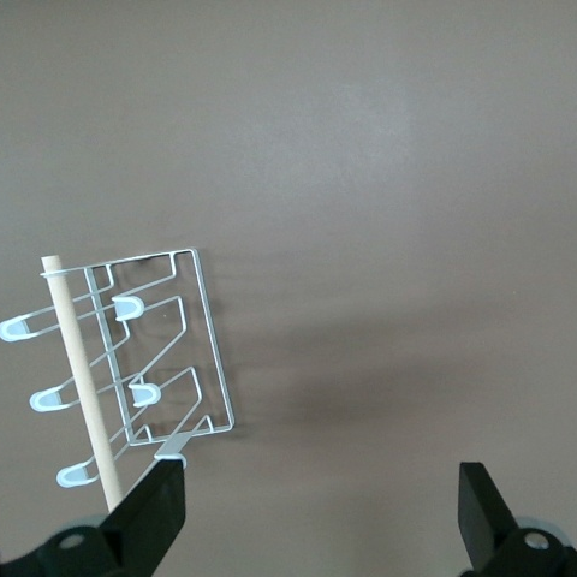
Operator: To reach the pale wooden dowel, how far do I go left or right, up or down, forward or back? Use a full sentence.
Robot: Expressed in the hand's own frame, the displacement to the pale wooden dowel is 0.235 metres to the left, 0.068 metres up and 0.217 metres forward.
